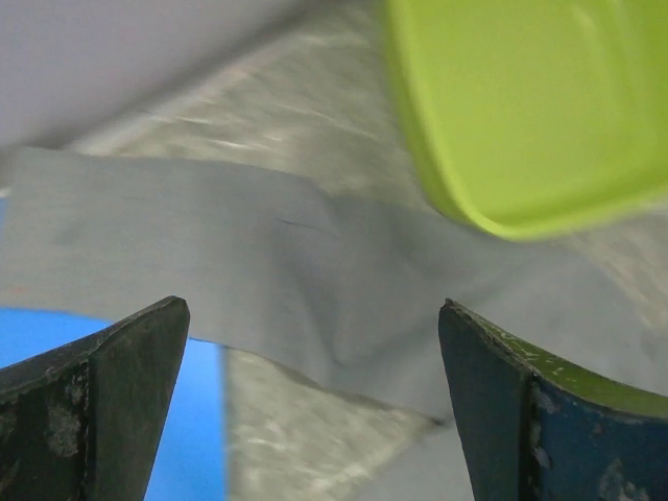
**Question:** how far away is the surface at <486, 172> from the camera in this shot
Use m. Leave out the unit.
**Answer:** 0.430

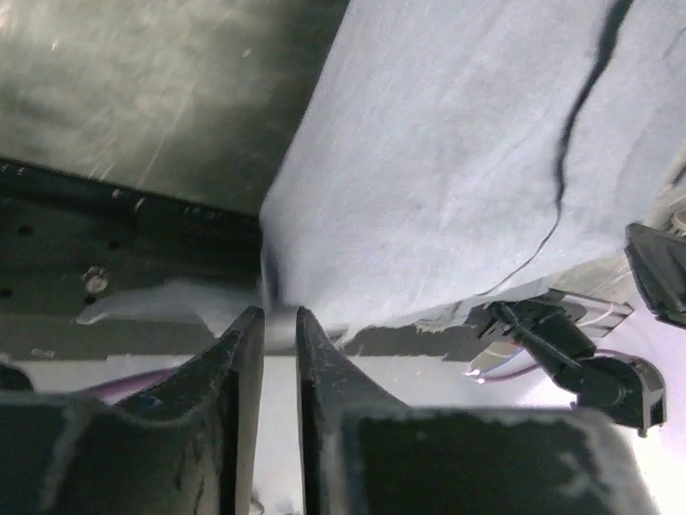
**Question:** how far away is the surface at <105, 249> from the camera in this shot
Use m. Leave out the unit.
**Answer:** 0.224

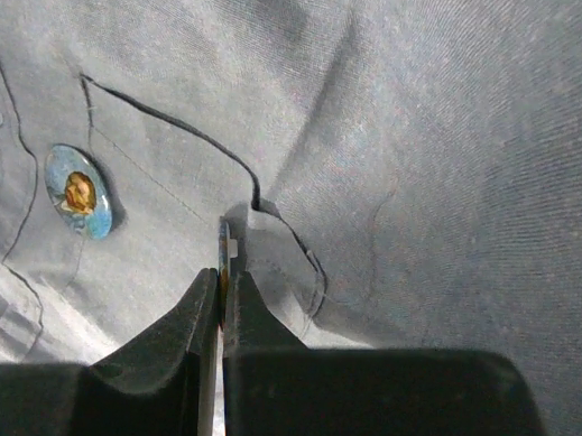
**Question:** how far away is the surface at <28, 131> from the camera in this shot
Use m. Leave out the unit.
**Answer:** 0.193

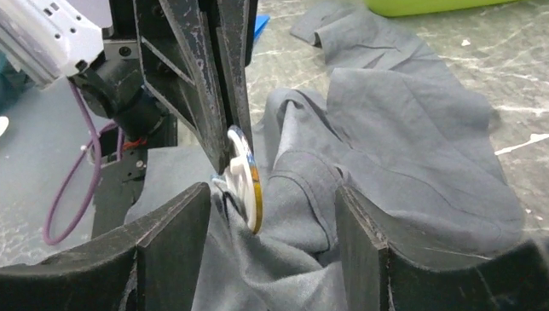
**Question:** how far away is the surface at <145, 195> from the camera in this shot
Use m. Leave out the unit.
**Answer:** 0.492

